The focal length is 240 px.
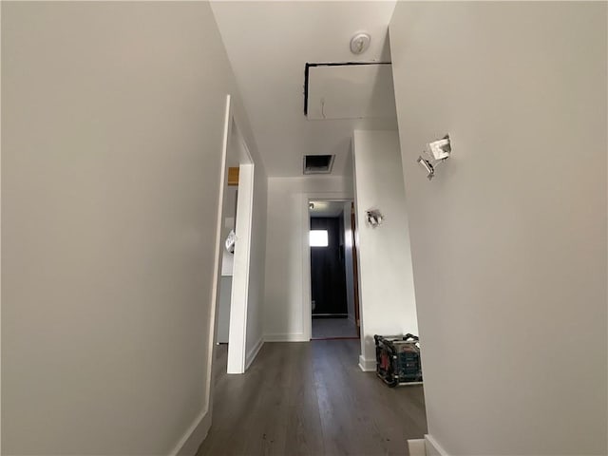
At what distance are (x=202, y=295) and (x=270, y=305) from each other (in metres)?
2.17

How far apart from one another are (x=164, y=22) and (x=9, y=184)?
848 mm

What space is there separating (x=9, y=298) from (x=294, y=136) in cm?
252

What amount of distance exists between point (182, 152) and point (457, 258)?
1.15 meters

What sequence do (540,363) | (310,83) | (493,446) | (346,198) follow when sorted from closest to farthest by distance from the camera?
(540,363), (493,446), (310,83), (346,198)

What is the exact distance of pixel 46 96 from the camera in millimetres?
471

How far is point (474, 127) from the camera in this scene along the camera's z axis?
0.73m

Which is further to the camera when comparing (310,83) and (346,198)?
(346,198)

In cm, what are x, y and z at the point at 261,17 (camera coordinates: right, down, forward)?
(-25, -122, 138)

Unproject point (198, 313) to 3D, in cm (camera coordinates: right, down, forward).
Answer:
(-52, 42, 117)

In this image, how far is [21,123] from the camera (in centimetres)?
43

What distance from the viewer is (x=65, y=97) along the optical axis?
0.51m

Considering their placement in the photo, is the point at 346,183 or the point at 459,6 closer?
the point at 459,6

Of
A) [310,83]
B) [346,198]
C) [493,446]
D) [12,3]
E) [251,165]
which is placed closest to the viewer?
[12,3]

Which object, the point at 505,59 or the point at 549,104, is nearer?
the point at 549,104

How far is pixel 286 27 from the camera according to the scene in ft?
4.74

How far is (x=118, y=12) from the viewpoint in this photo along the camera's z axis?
2.19ft

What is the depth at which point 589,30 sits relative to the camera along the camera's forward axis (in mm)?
437

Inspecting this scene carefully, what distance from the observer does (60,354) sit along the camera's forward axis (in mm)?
491

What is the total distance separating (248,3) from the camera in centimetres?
131

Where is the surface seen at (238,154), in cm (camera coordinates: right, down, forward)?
(-64, -72, 234)

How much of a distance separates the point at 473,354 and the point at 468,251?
33 centimetres

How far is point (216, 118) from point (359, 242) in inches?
63.2
